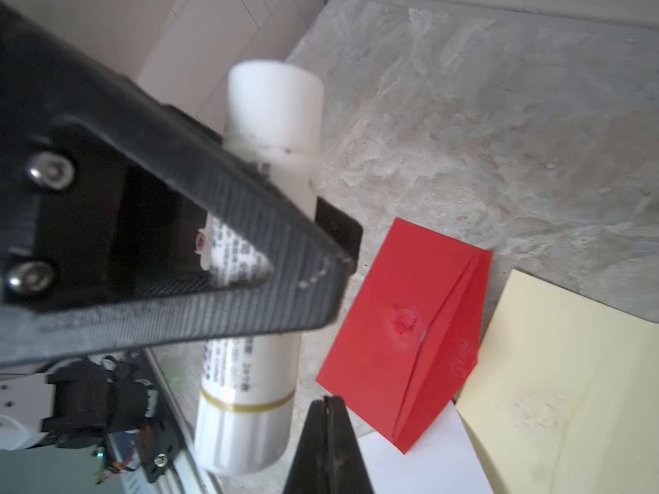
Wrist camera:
<question>Seen from the camera, does reaching the white glue tube from its right put the hand between the red envelope and the white glue tube?</question>
<answer>Yes.</answer>
<question>Leaving out the nearer of the white glue tube and the red envelope to the camera, is the red envelope the one left?</question>
<answer>Yes.</answer>
<question>Turn this photo 90° to the right: does the white glue tube end up below or above the red envelope?</question>
<answer>Above.</answer>
